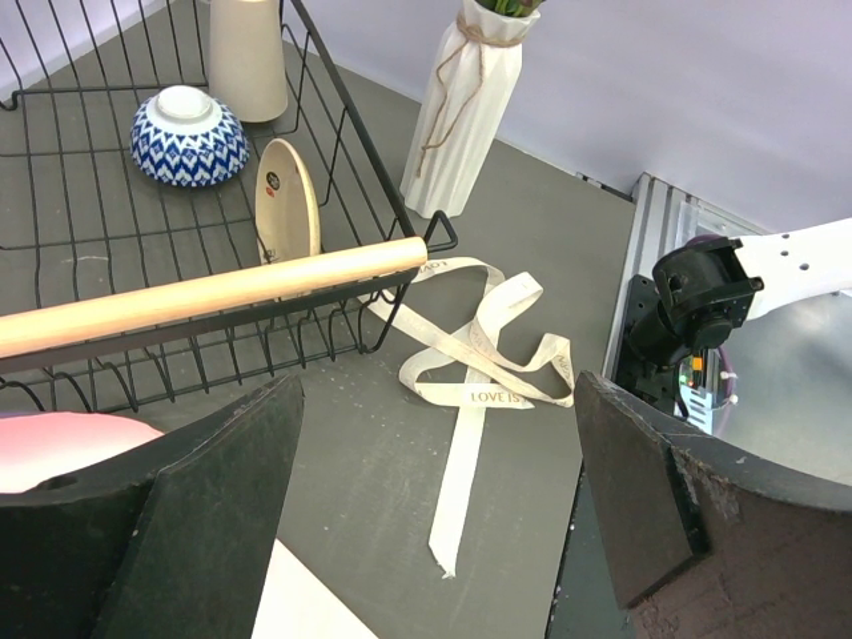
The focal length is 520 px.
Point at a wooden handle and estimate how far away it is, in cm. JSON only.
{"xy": [63, 325], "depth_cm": 24.2}
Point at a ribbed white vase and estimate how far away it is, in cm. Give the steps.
Pixel: (466, 103)
Opposite edges: (426, 95), (499, 120)
Size in pixels = sqrt((499 - 426)^2 + (120 - 95)^2) = 77 px
Real size: about 7.5 cm
Depth = focal length * real size / size in pixels = 520 * 7.5 / 77 = 50.6 cm
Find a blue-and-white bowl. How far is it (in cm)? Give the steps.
Pixel: (188, 140)
Opposite edges: (189, 87), (189, 185)
Size in pixels = 185 - 87 = 98 px
Real size: about 9.7 cm
Depth = focal length * real size / size in pixels = 520 * 9.7 / 98 = 51.5 cm
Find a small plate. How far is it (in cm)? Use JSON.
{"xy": [285, 199], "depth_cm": 48.0}
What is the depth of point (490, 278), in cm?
58.0
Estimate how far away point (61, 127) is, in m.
0.53
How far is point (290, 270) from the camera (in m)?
0.28
